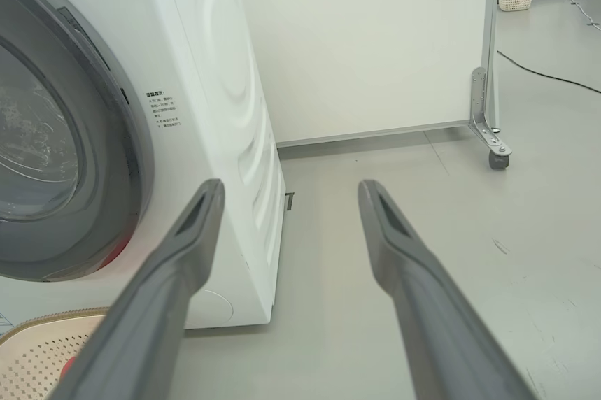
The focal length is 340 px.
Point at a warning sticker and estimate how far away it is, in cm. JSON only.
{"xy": [161, 101], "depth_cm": 37.3}
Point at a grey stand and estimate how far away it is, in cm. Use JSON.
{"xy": [499, 150], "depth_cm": 76.5}
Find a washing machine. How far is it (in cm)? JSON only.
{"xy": [45, 89], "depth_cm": 36.0}
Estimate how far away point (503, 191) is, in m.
0.71
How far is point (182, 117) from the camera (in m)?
0.38
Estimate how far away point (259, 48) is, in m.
0.84
